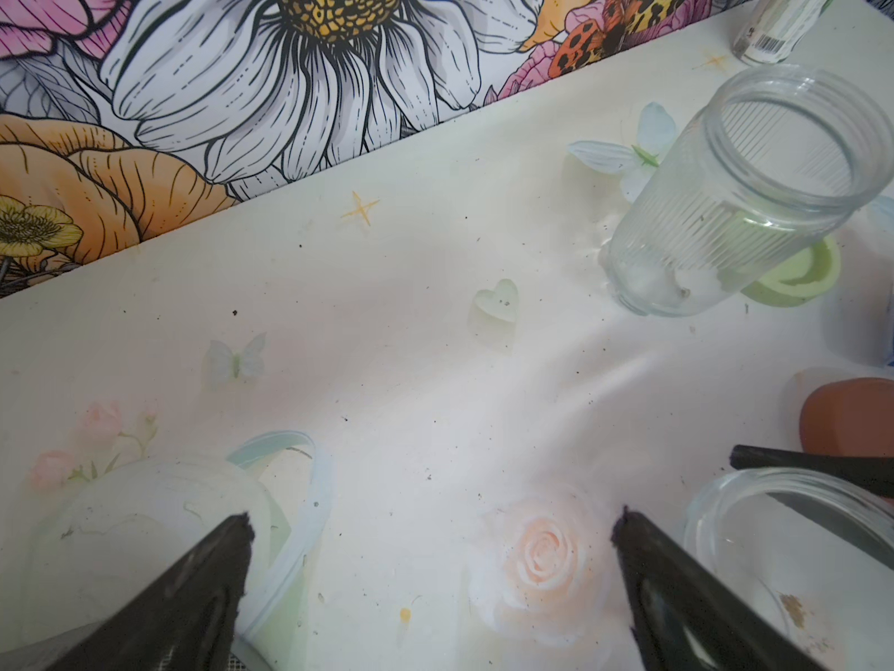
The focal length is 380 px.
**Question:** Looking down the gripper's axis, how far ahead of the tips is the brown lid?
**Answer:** 12.0 centimetres

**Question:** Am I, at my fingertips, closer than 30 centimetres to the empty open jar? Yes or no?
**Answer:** yes

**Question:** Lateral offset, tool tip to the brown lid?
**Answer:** right 27.7 centimetres

